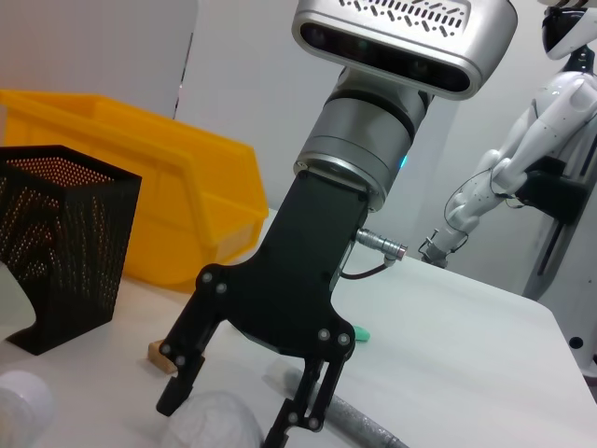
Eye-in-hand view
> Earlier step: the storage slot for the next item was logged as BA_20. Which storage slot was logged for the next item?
The storage slot logged for the next item was BA_20.
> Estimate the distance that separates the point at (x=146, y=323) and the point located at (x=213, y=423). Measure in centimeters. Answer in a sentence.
The estimated distance from the point located at (x=213, y=423) to the point at (x=146, y=323) is 17.1 centimeters.
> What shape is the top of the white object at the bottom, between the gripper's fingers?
Rounded, like a dome
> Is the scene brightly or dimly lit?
The scene is brightly lit.
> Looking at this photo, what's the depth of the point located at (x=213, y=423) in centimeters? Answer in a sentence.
The scene depth at the point located at (x=213, y=423) is 26.9 centimeters.
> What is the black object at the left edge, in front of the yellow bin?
A black mesh holder
